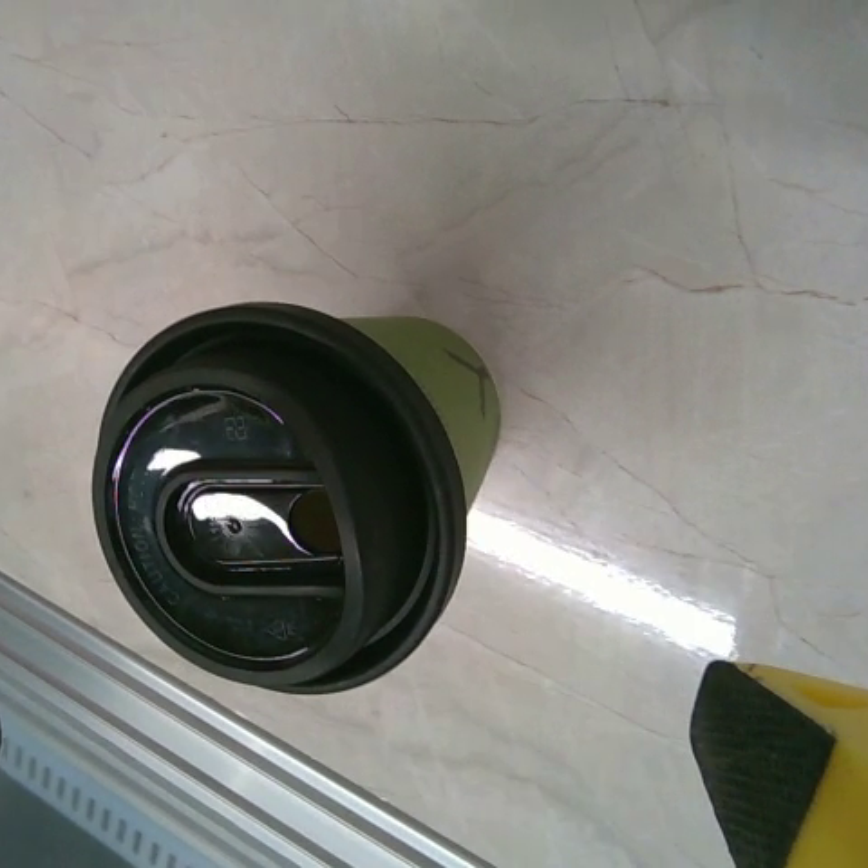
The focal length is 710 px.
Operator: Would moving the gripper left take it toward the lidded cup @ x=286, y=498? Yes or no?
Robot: yes
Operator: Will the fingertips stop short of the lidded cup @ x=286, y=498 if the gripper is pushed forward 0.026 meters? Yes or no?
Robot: yes
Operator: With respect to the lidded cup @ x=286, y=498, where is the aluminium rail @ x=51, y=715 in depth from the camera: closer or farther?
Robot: farther
